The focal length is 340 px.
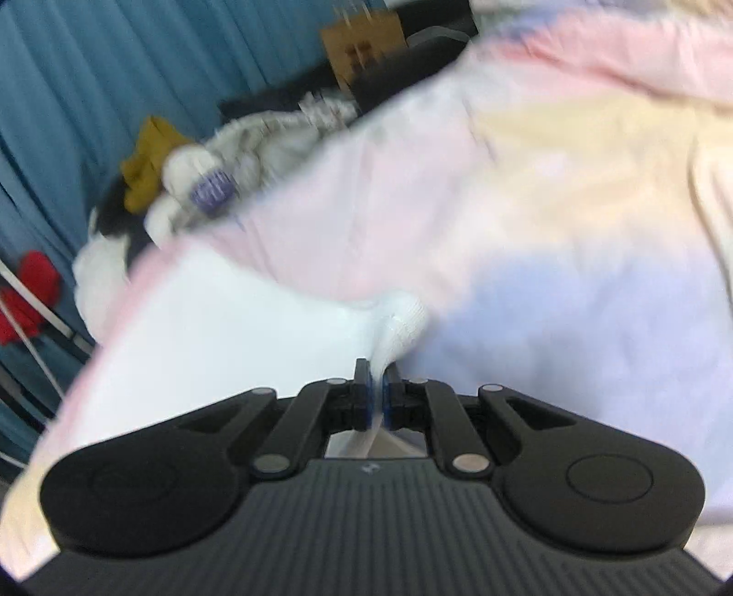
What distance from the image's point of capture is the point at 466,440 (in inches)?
2.42

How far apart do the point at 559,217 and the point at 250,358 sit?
0.629 feet

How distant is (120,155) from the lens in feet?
3.028

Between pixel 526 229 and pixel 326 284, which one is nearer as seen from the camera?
pixel 526 229

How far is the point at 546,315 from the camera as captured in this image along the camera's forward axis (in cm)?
15.2

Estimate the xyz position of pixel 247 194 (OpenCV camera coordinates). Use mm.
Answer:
(-289, -221, 724)

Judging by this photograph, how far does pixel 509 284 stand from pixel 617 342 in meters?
0.065

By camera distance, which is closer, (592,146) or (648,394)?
(648,394)

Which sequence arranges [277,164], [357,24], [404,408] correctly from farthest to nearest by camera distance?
1. [357,24]
2. [277,164]
3. [404,408]

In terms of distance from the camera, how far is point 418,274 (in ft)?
0.635

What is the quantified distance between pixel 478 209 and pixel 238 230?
22.1 centimetres

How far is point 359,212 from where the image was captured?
247 mm

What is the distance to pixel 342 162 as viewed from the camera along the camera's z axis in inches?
11.75

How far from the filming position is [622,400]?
0.376 ft

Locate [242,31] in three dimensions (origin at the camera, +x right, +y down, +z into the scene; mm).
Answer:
(-492, -971, 930)

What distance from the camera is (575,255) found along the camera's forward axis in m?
0.163

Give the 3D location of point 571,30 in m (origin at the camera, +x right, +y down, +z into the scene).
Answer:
(0.272, -0.360, 0.305)

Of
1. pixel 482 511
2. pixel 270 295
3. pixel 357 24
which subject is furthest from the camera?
pixel 357 24

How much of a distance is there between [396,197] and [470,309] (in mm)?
112

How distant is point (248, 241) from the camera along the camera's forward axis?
28.3 centimetres

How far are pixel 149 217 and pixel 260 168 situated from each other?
343mm

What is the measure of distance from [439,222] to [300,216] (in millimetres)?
122

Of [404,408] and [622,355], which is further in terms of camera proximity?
[622,355]
